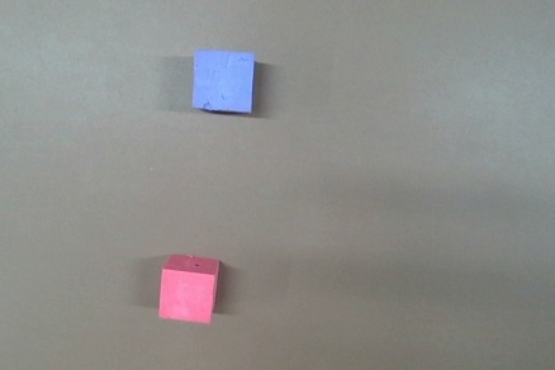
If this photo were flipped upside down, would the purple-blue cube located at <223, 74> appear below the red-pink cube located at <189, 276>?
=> Yes
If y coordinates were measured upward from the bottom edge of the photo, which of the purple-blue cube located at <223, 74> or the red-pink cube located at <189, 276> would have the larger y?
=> The purple-blue cube
